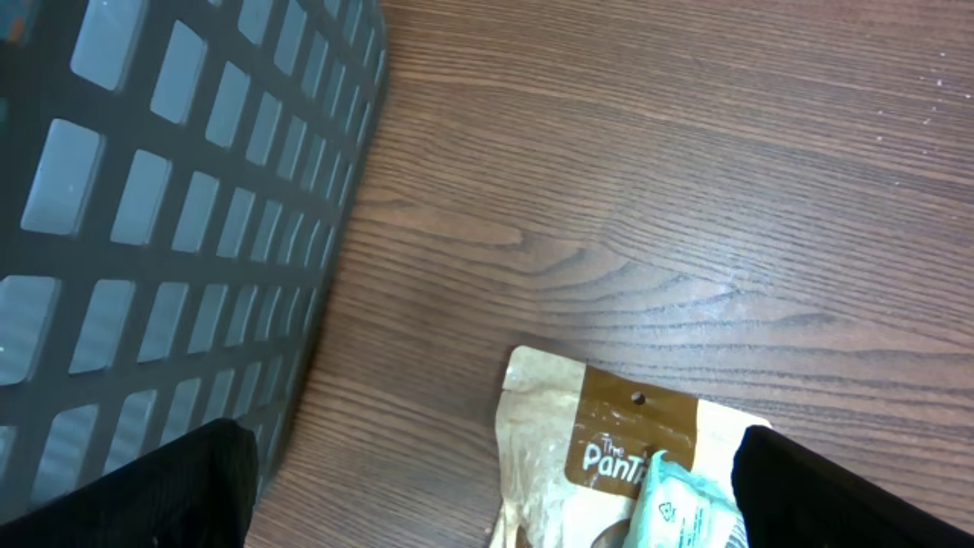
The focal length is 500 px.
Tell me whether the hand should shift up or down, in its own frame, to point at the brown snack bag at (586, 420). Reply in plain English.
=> Move the gripper down.
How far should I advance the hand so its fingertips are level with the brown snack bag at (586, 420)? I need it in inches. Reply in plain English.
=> 5.4 inches more.
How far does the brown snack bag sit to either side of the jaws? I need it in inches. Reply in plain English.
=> 2.1 inches to the right or so.
